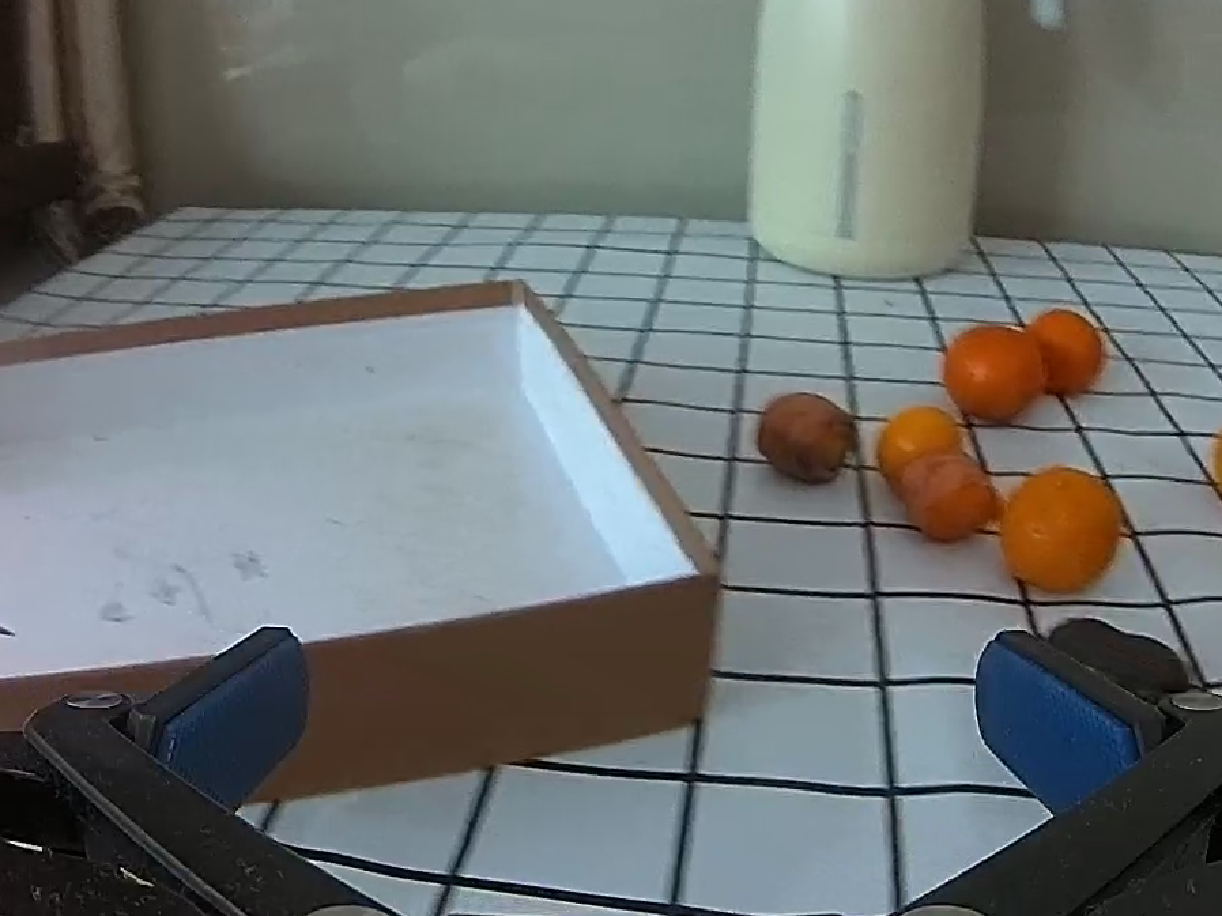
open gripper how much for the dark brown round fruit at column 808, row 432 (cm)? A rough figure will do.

about 3cm

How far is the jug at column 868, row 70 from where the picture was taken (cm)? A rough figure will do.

about 50cm

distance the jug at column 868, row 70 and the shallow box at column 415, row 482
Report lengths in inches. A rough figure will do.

about 13in

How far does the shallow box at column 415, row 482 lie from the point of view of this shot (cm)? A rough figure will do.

about 34cm

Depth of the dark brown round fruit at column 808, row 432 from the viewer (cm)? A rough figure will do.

about 34cm

